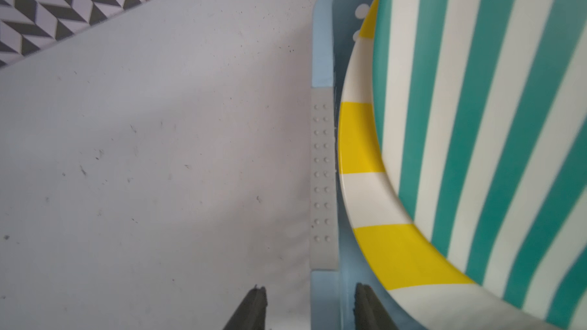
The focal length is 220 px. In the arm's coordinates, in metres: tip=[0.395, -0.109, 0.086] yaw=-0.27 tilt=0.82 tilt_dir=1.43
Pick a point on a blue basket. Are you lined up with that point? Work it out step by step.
Blue basket: pixel (323, 45)
Where the gripper would land if lowered vertically: (302, 272)
Offset right in the image ≈ 0.022 m
Offset up in the image ≈ 0.135 m
Image right, in the arm's axes = (cos(yaw), sin(yaw)) = (cos(-0.27), sin(-0.27)) = (0.964, -0.267)
Image up, in the arm's axes = (-sin(yaw), cos(yaw)) = (0.267, 0.964)
Move = offset right · image right + offset up · image up = 0.022 · (0.964, -0.267) + 0.135 · (0.267, 0.964) = (0.057, 0.124) m
Goal = tip + move = (0.395, -0.109) + (0.057, 0.124) = (0.452, 0.015) m
Distance to move = √(0.057² + 0.124²) = 0.136 m
Lined up (within 0.02 m)? 0.136 ≥ 0.02, so no
